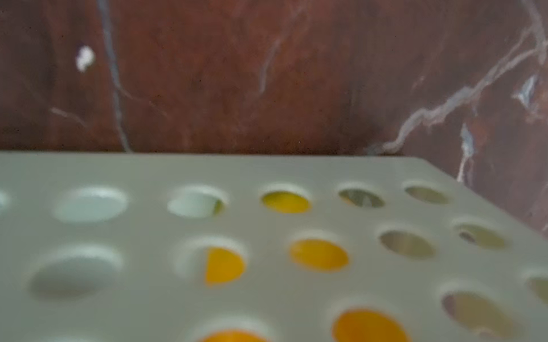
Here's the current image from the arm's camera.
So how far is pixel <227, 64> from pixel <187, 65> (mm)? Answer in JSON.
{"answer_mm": 7}
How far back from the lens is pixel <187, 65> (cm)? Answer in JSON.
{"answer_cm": 7.6}
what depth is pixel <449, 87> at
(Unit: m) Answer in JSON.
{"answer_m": 0.093}
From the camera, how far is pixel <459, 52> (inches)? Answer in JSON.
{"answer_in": 3.5}
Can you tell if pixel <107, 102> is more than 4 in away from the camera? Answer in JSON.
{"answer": false}
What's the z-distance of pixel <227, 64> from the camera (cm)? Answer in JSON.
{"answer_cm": 7.7}
